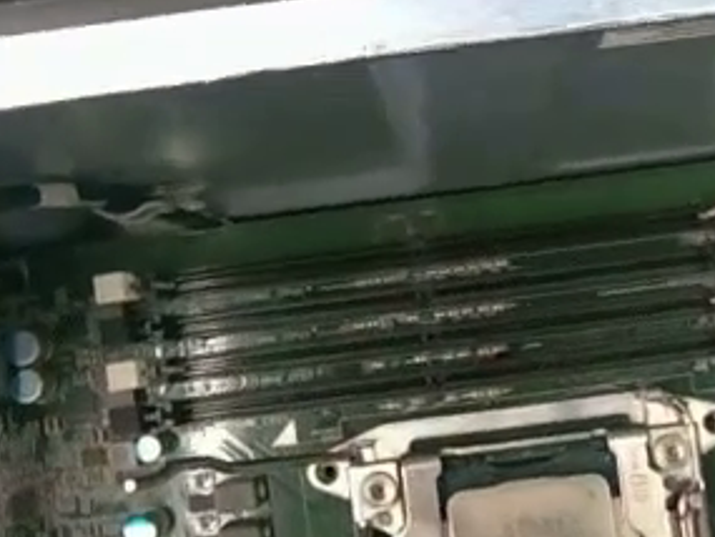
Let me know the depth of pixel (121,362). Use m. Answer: Approximately 0.228 metres.
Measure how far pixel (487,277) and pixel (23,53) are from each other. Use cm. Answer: Approximately 15.5 centimetres.
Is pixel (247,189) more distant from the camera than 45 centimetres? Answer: No.
